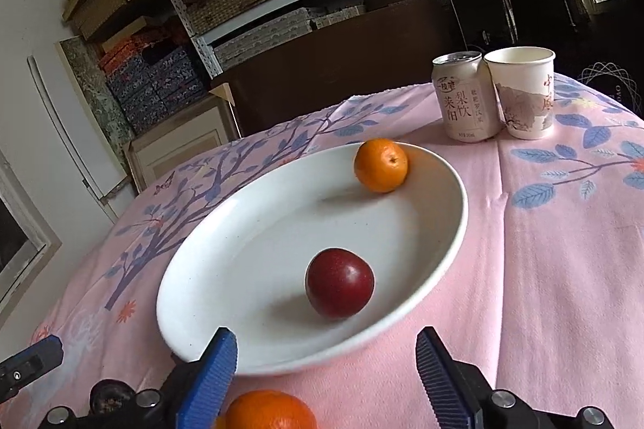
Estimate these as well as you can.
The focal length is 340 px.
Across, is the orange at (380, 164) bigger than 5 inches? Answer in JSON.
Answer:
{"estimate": false}
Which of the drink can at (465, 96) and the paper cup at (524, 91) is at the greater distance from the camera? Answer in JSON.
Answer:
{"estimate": "drink can"}
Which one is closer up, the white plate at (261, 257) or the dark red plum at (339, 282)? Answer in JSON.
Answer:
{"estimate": "dark red plum"}
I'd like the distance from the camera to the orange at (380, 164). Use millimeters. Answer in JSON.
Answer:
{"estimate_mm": 273}
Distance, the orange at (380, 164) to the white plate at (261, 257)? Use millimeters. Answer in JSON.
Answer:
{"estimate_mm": 132}
